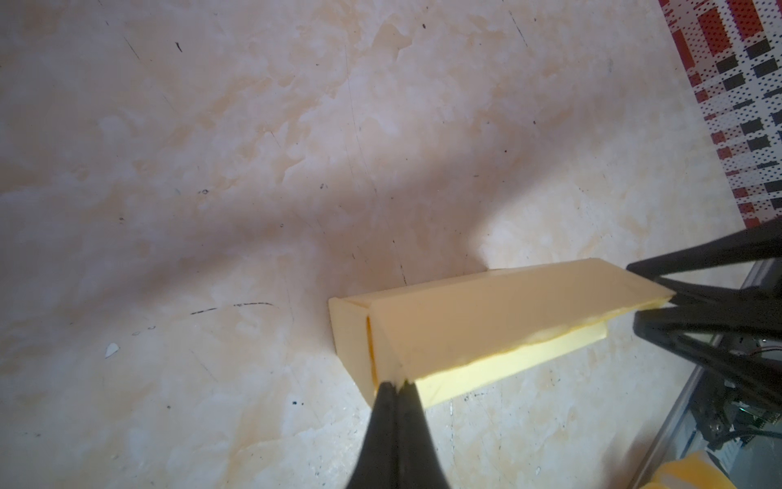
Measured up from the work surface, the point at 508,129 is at 0 millimeters.
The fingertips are 122 millimeters off the work surface.
